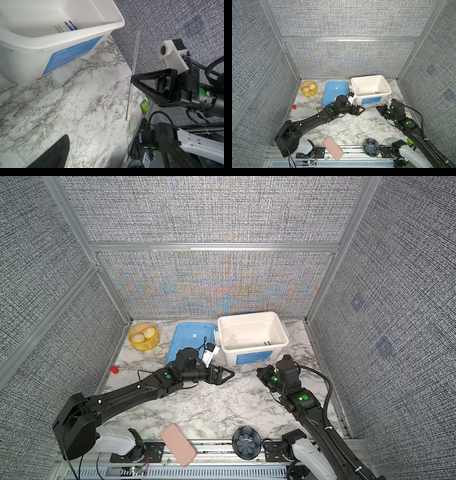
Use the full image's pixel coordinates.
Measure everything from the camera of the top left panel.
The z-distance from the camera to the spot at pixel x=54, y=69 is 26.1 centimetres.
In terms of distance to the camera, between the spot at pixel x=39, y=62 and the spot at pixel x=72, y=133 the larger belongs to the spot at pixel x=72, y=133.
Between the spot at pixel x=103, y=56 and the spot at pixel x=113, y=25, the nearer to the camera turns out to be the spot at pixel x=113, y=25.
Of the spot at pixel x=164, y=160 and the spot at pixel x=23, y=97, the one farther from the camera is the spot at pixel x=23, y=97.
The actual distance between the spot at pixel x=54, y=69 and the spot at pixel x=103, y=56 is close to 24.0 centimetres.
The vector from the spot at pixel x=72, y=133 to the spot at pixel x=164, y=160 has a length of 23.5 centimetres.
